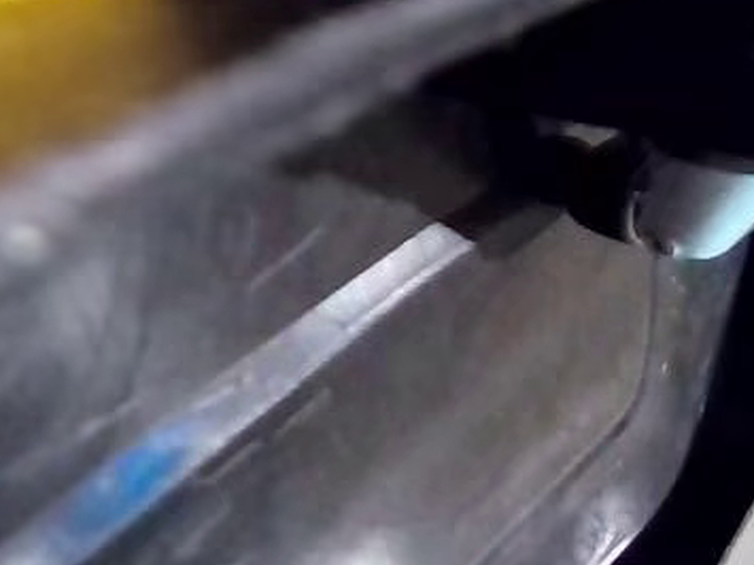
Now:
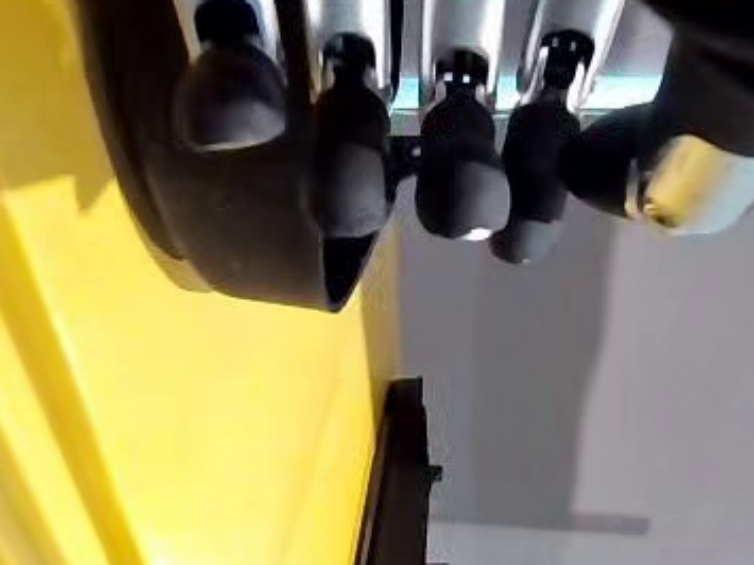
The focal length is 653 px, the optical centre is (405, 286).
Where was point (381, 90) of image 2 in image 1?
moved
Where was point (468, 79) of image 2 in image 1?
moved
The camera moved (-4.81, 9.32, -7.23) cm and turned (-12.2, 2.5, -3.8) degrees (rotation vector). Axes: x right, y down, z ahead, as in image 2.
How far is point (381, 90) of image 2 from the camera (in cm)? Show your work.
In image 1: it moved, so can't triangulate
Depth by eye ≈ 13.0 cm
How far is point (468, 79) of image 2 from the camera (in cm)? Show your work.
In image 1: it moved, so can't triangulate
Depth by eye ≈ 12.5 cm
